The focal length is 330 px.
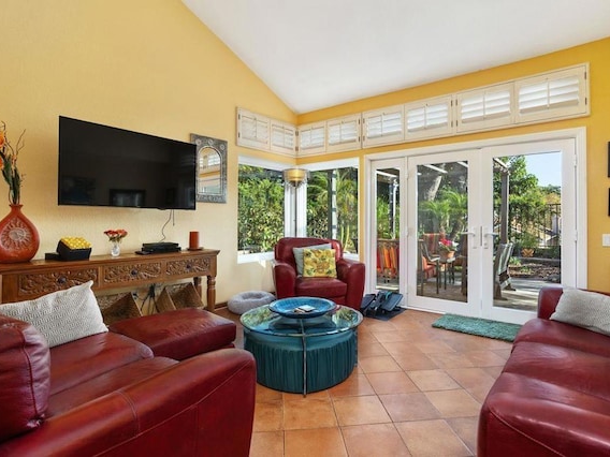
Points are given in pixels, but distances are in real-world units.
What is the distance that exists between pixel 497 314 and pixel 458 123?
7.30ft

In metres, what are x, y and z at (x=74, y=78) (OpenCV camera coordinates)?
(-2.07, -1.35, 3.09)

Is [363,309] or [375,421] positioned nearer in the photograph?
[375,421]

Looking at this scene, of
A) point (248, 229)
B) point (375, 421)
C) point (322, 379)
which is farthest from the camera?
point (248, 229)

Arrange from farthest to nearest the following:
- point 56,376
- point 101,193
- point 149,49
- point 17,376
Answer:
point 149,49 → point 101,193 → point 56,376 → point 17,376

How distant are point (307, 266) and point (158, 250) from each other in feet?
5.28

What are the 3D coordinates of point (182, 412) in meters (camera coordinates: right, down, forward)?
(-0.39, 0.59, 1.08)

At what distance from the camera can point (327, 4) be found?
10.8 ft

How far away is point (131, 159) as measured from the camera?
319 centimetres

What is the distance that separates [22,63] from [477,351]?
453 centimetres

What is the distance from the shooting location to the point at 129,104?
344 cm

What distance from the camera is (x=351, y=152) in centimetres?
469

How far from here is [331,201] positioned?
5.15m

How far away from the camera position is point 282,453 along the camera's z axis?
1647 millimetres

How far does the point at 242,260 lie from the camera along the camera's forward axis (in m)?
4.58

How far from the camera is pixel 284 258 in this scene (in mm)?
4191

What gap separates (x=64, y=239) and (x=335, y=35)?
3.31 meters

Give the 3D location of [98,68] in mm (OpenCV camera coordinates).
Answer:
(-1944, -1515, 3218)

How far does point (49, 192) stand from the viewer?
3012mm

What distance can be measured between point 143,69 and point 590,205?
466 centimetres

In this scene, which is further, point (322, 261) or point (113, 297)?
point (322, 261)

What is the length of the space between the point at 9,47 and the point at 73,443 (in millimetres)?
3287

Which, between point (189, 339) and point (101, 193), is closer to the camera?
point (189, 339)
